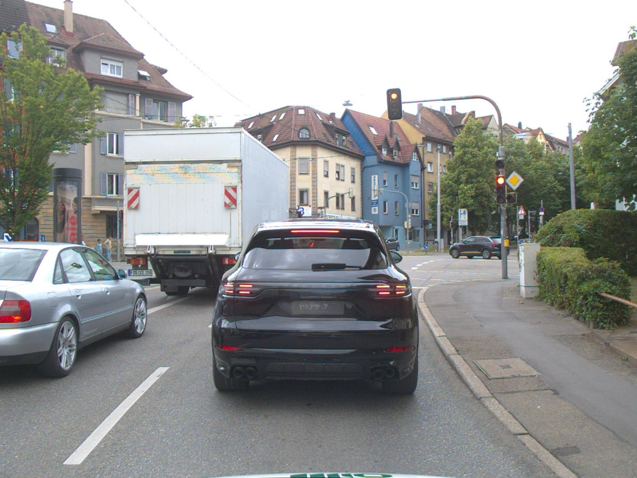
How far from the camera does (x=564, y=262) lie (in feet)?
33.9

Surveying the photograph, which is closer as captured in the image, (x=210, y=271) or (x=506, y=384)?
(x=506, y=384)

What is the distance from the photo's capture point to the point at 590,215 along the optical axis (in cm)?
1598

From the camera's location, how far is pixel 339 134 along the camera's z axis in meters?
74.3

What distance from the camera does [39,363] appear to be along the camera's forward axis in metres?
6.37

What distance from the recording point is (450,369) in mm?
7318

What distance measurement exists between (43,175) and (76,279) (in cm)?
2415

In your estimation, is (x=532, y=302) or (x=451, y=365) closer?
(x=451, y=365)

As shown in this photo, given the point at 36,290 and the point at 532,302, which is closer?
the point at 36,290

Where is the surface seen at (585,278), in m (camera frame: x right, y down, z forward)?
(3.85, 0.54, 9.35)

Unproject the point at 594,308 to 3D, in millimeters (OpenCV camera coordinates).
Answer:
(3751, 908, 8822)

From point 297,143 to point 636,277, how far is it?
199ft

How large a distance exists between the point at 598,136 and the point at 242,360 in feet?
45.4

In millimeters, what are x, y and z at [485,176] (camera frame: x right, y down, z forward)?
(16878, -6042, 65179)

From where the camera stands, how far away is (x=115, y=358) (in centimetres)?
786

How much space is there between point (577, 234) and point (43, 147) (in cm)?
2205

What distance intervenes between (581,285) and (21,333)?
288 inches

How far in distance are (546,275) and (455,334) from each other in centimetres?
390

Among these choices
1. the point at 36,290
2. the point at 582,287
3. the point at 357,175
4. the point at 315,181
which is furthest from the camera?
the point at 357,175

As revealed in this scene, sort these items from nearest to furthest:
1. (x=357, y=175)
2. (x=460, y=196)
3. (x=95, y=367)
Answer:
(x=95, y=367) < (x=460, y=196) < (x=357, y=175)

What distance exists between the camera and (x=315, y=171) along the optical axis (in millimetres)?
69221

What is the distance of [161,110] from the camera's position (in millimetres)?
60394

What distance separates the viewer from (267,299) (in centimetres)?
566
